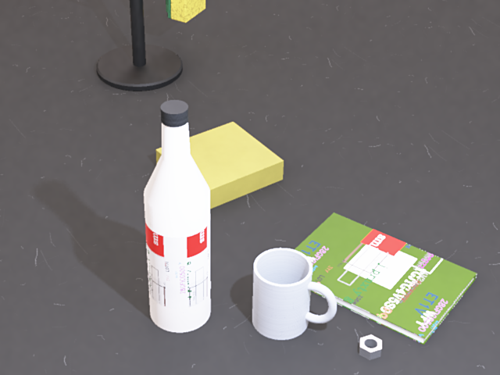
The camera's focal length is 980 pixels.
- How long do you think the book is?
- About 0.22 m.
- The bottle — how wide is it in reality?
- About 0.07 m.
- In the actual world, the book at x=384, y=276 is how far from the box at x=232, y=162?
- About 0.30 m.
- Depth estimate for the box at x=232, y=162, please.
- About 1.44 m.
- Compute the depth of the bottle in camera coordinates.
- About 1.11 m.
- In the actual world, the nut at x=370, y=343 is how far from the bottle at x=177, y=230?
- About 0.28 m.
